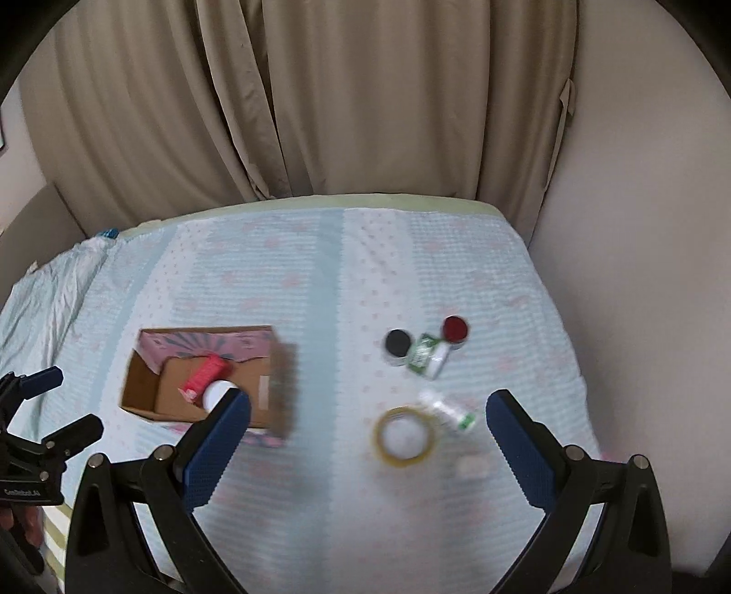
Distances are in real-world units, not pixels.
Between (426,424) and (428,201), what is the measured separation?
619mm

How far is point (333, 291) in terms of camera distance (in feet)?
1.881

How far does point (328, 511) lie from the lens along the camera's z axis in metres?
0.327

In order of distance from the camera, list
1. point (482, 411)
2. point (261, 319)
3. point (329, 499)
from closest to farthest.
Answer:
1. point (329, 499)
2. point (482, 411)
3. point (261, 319)

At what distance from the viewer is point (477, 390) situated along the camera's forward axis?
432mm

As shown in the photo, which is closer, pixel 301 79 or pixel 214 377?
pixel 214 377

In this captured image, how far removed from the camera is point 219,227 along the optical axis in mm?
729

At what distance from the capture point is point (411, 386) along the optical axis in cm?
44.8

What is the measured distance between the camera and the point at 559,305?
68.3 cm

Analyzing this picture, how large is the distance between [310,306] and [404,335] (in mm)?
202

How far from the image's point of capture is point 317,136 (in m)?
0.714

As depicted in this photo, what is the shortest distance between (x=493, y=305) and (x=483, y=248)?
18.0 cm

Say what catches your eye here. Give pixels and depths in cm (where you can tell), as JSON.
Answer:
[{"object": "yellow tape roll", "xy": [404, 433], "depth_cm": 40.1}, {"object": "white round lid", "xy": [216, 393]}, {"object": "pale wall", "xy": [640, 228]}, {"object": "green-labelled bottle", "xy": [449, 412], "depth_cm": 38.8}, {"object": "red-capped jar", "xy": [455, 330], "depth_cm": 47.1}, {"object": "black-capped jar", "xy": [396, 345], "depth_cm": 45.6}]

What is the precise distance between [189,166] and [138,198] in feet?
1.091

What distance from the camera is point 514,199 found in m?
0.804

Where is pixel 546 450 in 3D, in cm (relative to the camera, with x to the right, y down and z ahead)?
(5.4, 4.3, 6.3)

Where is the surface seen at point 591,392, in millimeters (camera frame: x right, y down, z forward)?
(575, 214, 511)
